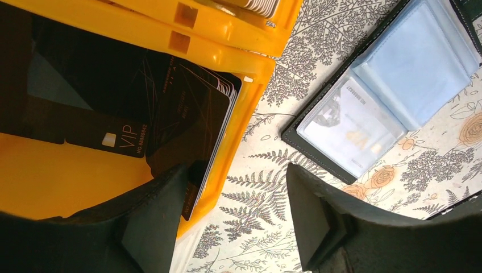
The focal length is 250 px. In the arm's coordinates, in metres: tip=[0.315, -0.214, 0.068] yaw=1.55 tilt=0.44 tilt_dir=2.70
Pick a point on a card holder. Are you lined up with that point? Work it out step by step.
Card holder: pixel (422, 45)
Spot straight below the gripper: (226, 132)
Error right in the picture ≈ 0.147 m
Error up in the picture ≈ 0.065 m
Picture right, in the arm's axes = (cos(yaw), sin(yaw)) = (cos(1.55), sin(1.55)) = (0.021, 1.000)
Picture up, in the arm's axes = (-sin(yaw), cos(yaw)) = (-1.000, 0.021)
Move = error right × picture right + error up × picture up = 0.147 × (0.021, 1.000) + 0.065 × (-1.000, 0.021) = (-0.062, 0.148) m
Goal = tip + move = (0.315, -0.214) + (-0.062, 0.148) = (0.253, -0.066) m
Distance to move = √((-0.062)² + 0.148²) = 0.160 m
Lined up (within 0.02 m)? 0.160 ≥ 0.02, so no
